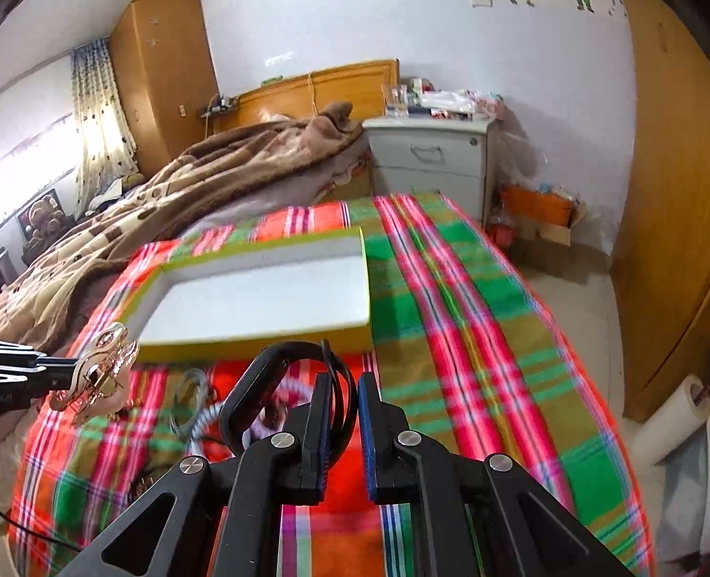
The range from the camera to the spot at pixel (145,450) is 16.5 cm.
Out of the spot at pixel (406,437) and the spot at pixel (309,98), the one further from the camera is the spot at pixel (309,98).
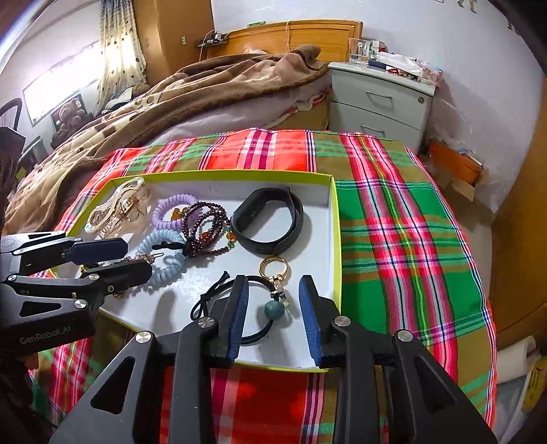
The range from the camera to the spot at pixel (205,57) is 139.3 cm.
Out of the spot at pixel (229,300) and the spot at pixel (444,232), the one further from the camera is the spot at pixel (444,232).
